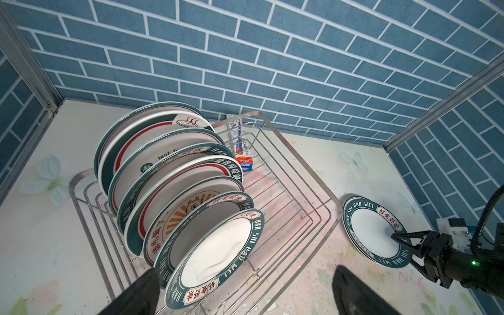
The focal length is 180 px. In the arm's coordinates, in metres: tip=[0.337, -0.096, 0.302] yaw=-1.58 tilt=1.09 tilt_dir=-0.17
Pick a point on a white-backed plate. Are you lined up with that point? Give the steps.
White-backed plate: pixel (230, 202)
Going straight down, the gripper lands at: (198, 293)
Offset right in the picture ≈ 0.026 m
Offset up in the picture ≈ 0.113 m
Picture right, in the arm's axes = (cos(yaw), sin(yaw)) = (cos(-1.58), sin(-1.58)) = (-0.009, -1.000)
Picture up, in the arm's axes = (-sin(yaw), cos(yaw)) = (1.000, -0.009)
Move = offset right × picture right + offset up × picture up = 0.026 × (-0.009, -1.000) + 0.113 × (1.000, -0.009) = (0.113, -0.027) m
New position = tip + move = (0.337, -0.096) + (0.113, -0.027) = (0.450, -0.123) m
Distance to move = √(0.113² + (-0.027)²) = 0.116 m
Lined up (within 0.02 m)? 0.116 ≥ 0.02, so no
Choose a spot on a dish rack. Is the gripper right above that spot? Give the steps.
Dish rack: pixel (302, 209)
Going straight down, the gripper lands at: (198, 293)
Offset right in the picture ≈ 0.257 m
Offset up in the picture ≈ 0.184 m
Picture right, in the arm's axes = (cos(yaw), sin(yaw)) = (cos(-1.58), sin(-1.58)) = (-0.009, -1.000)
Picture up, in the arm's axes = (-sin(yaw), cos(yaw)) = (1.000, -0.009)
Move = offset right × picture right + offset up × picture up = 0.257 × (-0.009, -1.000) + 0.184 × (1.000, -0.009) = (0.182, -0.259) m
New position = tip + move = (0.337, -0.096) + (0.182, -0.259) = (0.519, -0.355) m
Distance to move = √(0.182² + (-0.259)²) = 0.317 m
Lined up (within 0.02 m)? 0.317 ≥ 0.02, so no
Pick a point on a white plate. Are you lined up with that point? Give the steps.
White plate: pixel (214, 186)
Going straight down, the gripper lands at: (198, 293)
Offset right in the picture ≈ -0.005 m (as if seen from straight overhead; perspective puts the point's pixel right of the landing spot)
Offset up in the picture ≈ 0.124 m
Picture right, in the arm's axes = (cos(yaw), sin(yaw)) = (cos(-1.58), sin(-1.58)) = (-0.009, -1.000)
Picture up, in the arm's axes = (-sin(yaw), cos(yaw)) = (1.000, -0.009)
Move = offset right × picture right + offset up × picture up = -0.005 × (-0.009, -1.000) + 0.124 × (1.000, -0.009) = (0.124, 0.004) m
New position = tip + move = (0.337, -0.096) + (0.124, 0.004) = (0.461, -0.092) m
Distance to move = √(0.124² + 0.004²) = 0.124 m
Lined up (within 0.02 m)? 0.124 ≥ 0.02, so no
